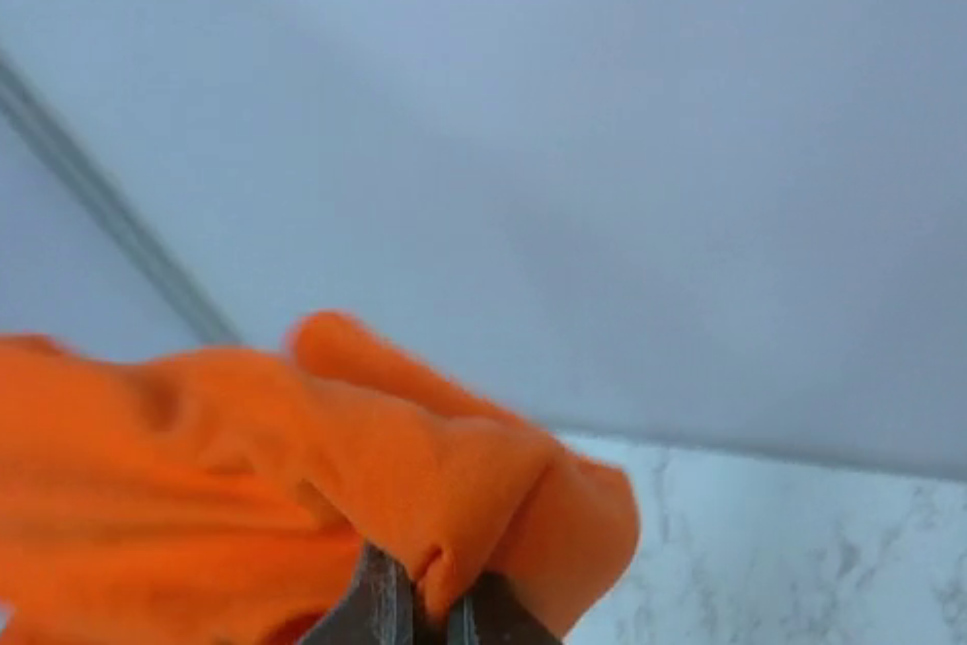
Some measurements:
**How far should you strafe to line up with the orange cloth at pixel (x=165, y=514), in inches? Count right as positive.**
-2.2

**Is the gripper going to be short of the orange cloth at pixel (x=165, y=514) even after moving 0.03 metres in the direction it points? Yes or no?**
no

